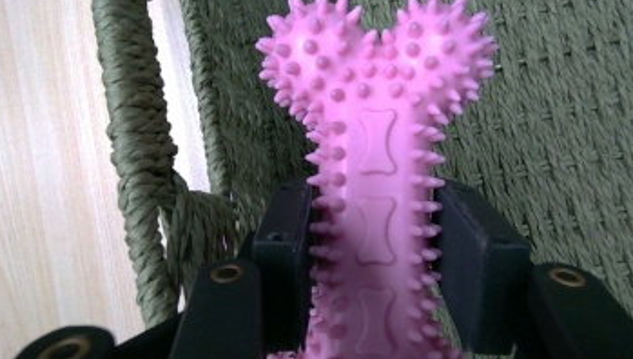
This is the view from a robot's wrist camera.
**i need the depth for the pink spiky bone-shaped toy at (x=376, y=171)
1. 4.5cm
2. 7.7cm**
2. 7.7cm

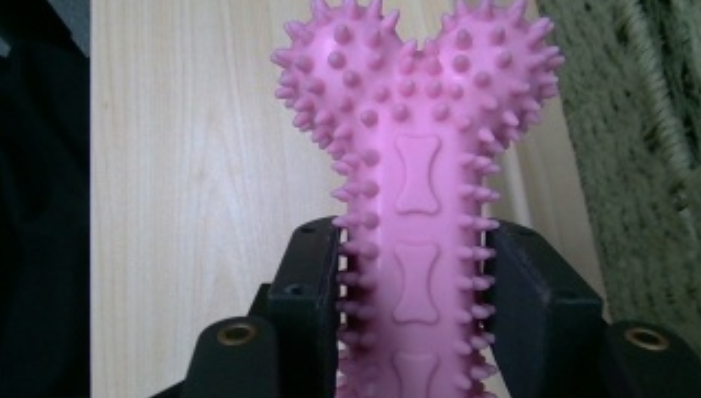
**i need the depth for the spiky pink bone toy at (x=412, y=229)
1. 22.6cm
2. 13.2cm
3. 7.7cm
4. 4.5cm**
3. 7.7cm

